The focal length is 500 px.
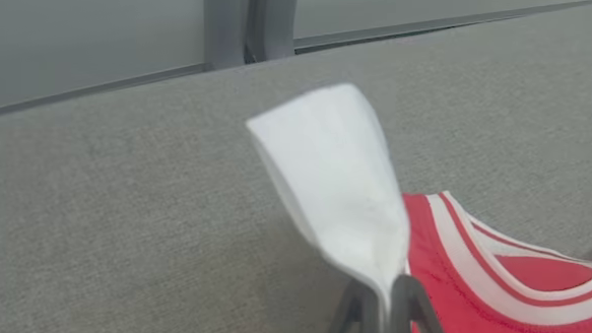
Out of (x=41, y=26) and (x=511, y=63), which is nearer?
(x=511, y=63)

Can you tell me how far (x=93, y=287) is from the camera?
0.723 ft

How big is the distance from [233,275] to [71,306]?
2.48 inches

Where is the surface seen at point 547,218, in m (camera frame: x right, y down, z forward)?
(0.143, 0.029, 0.268)

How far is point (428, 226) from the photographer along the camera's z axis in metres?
0.233

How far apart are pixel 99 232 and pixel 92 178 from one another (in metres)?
0.029

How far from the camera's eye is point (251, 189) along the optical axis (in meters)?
0.255

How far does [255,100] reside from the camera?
0.952ft

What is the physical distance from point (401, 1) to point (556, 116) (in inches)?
18.28

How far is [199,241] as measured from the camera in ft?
0.776

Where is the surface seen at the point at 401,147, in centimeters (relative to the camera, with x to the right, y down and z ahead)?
(5.8, -1.1, 28.1)

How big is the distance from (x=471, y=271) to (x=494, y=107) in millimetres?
134

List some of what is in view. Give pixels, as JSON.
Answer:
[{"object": "sleeve", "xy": [334, 171]}]

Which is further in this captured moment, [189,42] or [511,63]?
[189,42]

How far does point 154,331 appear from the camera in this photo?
0.695 feet

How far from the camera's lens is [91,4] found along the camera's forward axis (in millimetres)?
535

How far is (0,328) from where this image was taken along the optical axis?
0.208 metres

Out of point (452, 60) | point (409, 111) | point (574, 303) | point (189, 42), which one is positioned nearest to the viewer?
point (574, 303)
